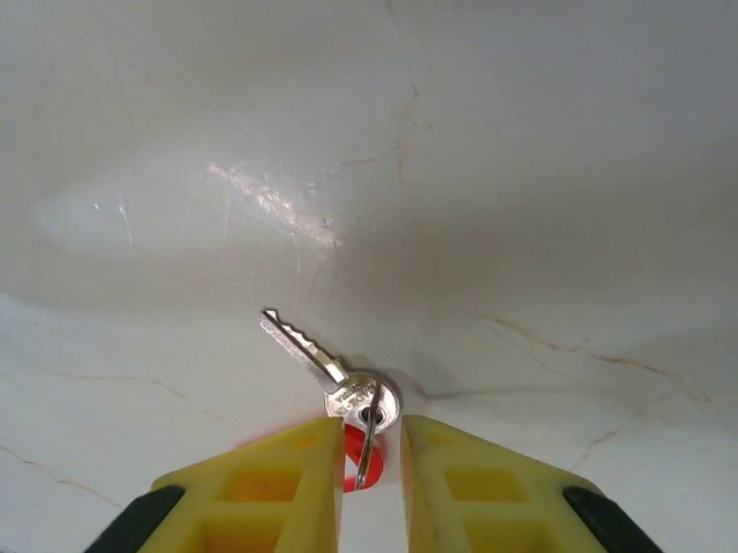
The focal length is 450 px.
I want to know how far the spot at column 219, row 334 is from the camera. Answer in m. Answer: 0.108
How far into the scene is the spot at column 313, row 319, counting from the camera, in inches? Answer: 3.9
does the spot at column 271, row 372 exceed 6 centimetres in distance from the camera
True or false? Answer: True
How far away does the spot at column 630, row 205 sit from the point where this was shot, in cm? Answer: 7.4
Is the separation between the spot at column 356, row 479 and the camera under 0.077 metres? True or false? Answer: False
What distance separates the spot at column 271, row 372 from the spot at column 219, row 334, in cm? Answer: 1.5
